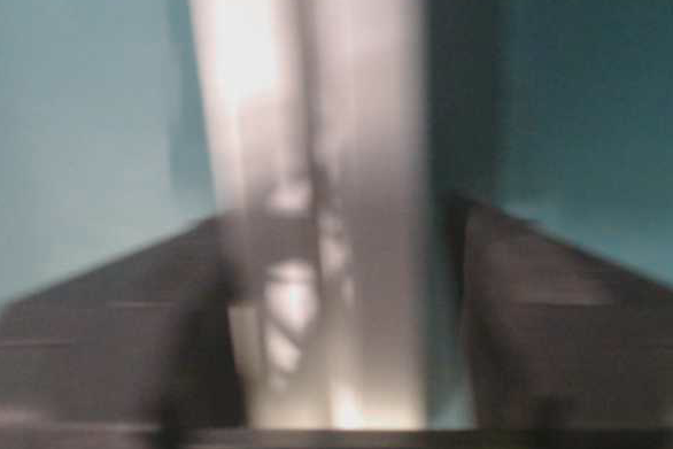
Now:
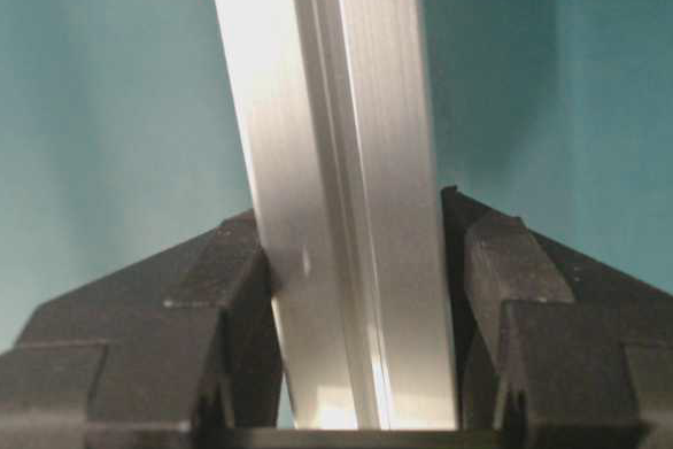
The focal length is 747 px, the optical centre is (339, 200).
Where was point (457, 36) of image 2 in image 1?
[571, 94]
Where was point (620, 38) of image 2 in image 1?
out of view
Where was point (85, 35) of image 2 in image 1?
[28, 14]
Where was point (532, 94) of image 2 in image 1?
[659, 191]
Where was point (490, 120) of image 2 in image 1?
[595, 217]
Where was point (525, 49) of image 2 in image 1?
[663, 127]
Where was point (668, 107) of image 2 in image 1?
out of view
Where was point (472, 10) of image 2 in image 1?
[599, 61]
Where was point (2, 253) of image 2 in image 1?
out of view
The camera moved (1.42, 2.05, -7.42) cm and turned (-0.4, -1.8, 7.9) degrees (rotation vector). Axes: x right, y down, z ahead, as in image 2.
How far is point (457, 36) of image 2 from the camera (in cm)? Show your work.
Match in image 1: (571, 94)
Lens distortion: small
With the camera's turn undone = (571, 94) rotated by (0.4, 1.8, -7.9) degrees = (580, 55)
Disparity in x = 580 - 457 = 123 px
Pixels from centre = 580 - 339 = 241 px
Depth = (focal length * move right - pixels from centre * move ahead) / disparity = (747 * 1.42 - 241 * (-7.42)) / 123 = (1060.74 - (-1788.22)) / 123 = 2848.96 / 123 = 23.2 cm
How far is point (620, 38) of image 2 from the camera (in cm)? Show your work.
Match in image 1: out of view, so can't triangulate
Estimated depth: about 23.3 cm
